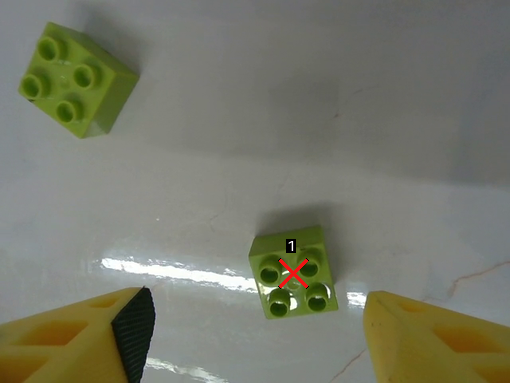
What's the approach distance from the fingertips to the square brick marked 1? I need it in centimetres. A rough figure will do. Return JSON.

{"value_cm": 3}

